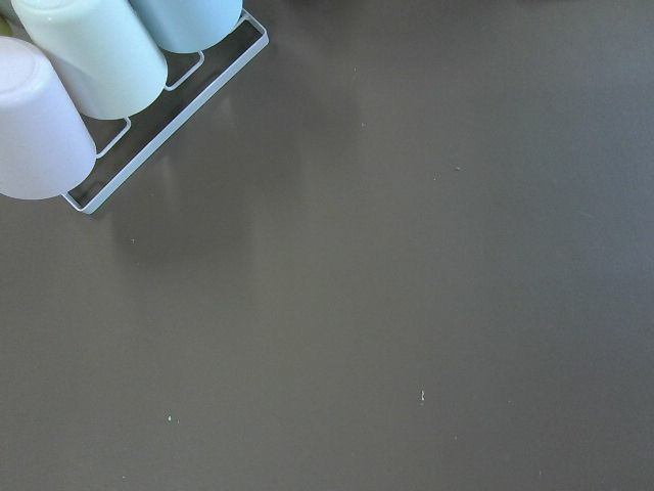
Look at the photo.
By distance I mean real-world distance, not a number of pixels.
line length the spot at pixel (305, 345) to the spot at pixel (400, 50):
0.27 m
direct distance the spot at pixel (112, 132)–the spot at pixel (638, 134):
0.46 m
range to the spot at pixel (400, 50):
0.43 m
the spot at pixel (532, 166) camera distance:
0.41 m
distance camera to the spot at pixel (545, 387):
0.39 m
